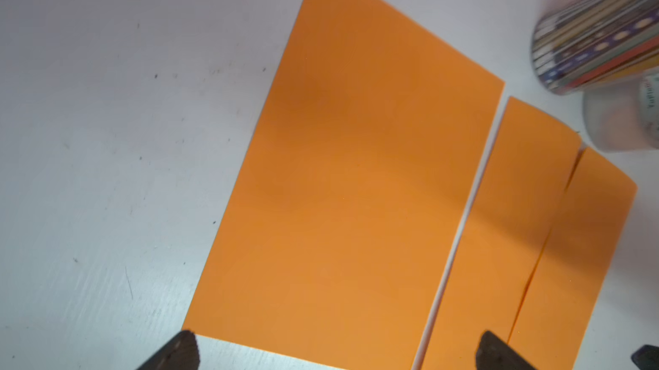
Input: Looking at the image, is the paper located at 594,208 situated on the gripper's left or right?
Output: Right for the paper located at 594,208.
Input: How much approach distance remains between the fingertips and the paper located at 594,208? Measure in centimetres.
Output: Close to 22 centimetres.
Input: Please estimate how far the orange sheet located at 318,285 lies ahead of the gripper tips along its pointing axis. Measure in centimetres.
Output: 12 centimetres.
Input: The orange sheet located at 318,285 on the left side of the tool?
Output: Yep.
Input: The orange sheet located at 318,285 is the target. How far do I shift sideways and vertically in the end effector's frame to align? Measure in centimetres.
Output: The gripper should go 1 centimetre left and 9 centimetres down.
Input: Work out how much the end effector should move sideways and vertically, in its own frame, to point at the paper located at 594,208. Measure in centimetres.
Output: To center the paper located at 594,208 on the tool axis, the gripper moves 31 centimetres right and 8 centimetres down.
